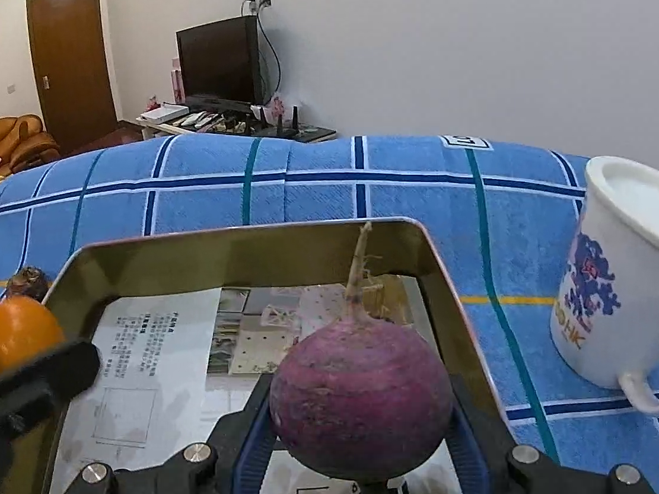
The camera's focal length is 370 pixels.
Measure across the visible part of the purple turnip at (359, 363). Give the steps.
Real span ≈ 4.4 cm
Edge pixels: (310, 334), (450, 418)
Apparent span = √((450 − 310)² + (418 − 334)²) = 163 px
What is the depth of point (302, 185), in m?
0.227
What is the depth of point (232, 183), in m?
0.230
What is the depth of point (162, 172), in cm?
23.5
